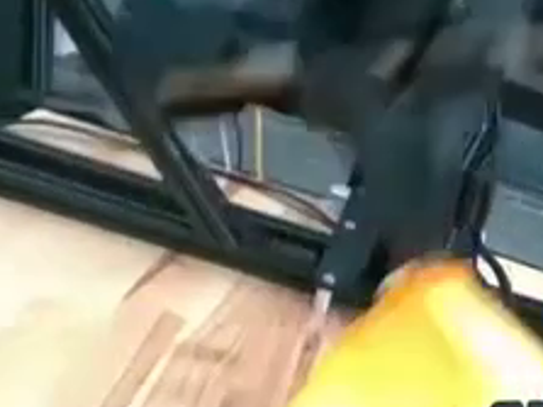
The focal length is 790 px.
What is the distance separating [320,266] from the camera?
0.593 meters

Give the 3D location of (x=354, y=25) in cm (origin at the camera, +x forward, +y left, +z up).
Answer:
(27.4, -2.9, 6.0)

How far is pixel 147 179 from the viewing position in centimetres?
65.3

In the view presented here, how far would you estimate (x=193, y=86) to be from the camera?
0.928 ft

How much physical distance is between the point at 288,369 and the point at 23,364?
0.494 ft

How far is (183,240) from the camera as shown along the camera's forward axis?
61.1 centimetres

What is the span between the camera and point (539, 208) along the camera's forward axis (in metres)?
3.297

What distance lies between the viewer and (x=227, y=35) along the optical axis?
0.920ft

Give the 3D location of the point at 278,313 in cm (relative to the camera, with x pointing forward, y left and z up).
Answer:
(56.4, -0.7, -7.7)

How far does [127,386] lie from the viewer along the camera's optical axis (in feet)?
1.509

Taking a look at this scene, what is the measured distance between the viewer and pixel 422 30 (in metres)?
0.271

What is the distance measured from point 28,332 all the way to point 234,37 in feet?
0.905

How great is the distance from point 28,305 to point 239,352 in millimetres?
127

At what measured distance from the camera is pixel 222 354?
50.8 cm

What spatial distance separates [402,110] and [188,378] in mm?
257

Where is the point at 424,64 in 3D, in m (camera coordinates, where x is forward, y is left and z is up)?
(0.274, -0.054, 0.048)
